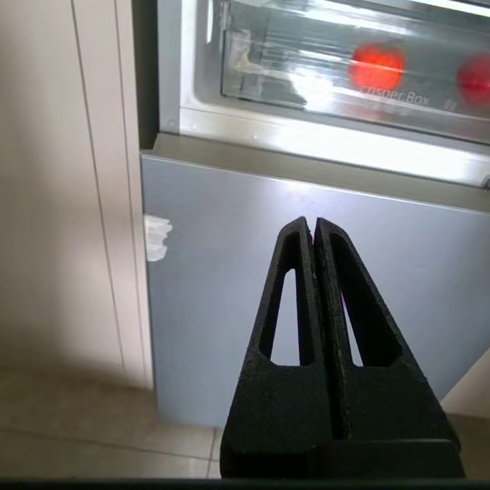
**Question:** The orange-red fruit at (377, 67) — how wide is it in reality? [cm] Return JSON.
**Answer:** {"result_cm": 6.8}

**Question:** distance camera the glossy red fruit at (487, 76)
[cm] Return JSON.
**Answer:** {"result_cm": 56.7}

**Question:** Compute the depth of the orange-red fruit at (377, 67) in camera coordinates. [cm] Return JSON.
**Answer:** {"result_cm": 57.0}

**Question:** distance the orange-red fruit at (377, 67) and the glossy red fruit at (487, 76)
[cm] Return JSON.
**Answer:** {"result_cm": 14.2}

